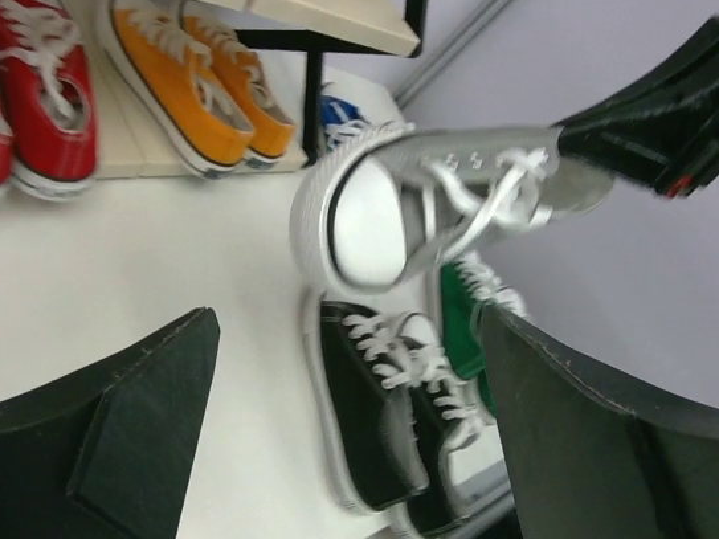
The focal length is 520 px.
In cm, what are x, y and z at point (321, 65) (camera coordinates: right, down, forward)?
(-5.0, -26.7, 66.6)

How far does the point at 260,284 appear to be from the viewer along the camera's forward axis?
0.543 metres

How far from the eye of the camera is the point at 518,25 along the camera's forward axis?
903 millimetres

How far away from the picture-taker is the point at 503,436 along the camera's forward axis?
0.421ft

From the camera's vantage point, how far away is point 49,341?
378 millimetres

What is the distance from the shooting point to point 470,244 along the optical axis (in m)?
0.302

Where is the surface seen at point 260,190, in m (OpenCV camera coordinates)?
(-0.120, -0.096, 0.620)

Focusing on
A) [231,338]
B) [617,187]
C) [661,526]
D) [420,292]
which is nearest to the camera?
[661,526]

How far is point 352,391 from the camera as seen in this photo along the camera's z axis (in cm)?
48.8

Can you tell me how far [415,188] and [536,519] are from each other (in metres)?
0.205

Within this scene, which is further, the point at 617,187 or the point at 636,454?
the point at 617,187

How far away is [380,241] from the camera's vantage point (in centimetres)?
27.6

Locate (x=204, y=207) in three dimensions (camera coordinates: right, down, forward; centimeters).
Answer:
(-16.6, -6.7, 54.9)

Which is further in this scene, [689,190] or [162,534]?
[689,190]

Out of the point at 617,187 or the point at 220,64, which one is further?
the point at 617,187

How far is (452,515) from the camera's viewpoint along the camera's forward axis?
1.537ft

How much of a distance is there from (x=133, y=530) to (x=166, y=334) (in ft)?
0.135

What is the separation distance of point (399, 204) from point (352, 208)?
0.030 metres

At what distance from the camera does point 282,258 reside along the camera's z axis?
0.585m

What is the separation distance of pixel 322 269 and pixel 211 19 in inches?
19.17

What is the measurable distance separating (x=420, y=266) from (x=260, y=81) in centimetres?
38.4

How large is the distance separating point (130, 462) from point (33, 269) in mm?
374

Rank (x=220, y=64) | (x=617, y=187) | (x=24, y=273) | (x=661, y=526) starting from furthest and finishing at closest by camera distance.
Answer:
1. (x=617, y=187)
2. (x=220, y=64)
3. (x=24, y=273)
4. (x=661, y=526)
